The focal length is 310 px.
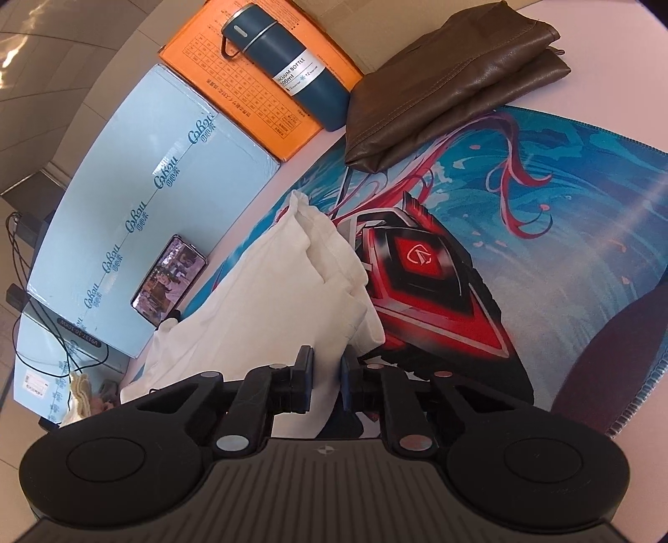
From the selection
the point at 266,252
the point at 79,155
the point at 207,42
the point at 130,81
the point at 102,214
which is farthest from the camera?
the point at 79,155

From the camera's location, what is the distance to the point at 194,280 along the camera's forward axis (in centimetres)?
49.2

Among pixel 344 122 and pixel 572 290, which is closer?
pixel 572 290

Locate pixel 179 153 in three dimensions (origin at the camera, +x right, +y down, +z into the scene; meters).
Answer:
(-0.225, -0.197, 0.425)

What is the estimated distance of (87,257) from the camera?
0.428 metres

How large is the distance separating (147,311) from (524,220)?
1.832ft

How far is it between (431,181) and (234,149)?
0.360m

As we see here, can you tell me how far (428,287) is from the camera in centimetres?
16.3

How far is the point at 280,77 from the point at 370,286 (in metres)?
0.334

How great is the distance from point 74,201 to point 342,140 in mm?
439

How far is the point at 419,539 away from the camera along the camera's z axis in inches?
1.30

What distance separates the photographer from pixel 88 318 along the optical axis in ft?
1.545

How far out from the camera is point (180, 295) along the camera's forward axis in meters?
0.495

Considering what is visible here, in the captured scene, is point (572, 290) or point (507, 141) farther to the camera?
point (507, 141)

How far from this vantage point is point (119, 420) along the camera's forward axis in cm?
5.6

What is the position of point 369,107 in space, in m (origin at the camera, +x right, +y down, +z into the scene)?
(0.046, -0.172, 0.277)

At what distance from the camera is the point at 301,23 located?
0.354 metres

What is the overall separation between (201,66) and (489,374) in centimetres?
51.7

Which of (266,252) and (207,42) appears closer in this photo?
(266,252)

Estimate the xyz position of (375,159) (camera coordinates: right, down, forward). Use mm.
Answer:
(45, -102, 252)

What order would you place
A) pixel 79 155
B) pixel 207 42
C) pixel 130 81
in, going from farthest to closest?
pixel 79 155
pixel 130 81
pixel 207 42

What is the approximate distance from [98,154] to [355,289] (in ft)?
1.525

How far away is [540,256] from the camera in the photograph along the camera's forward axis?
12.2cm
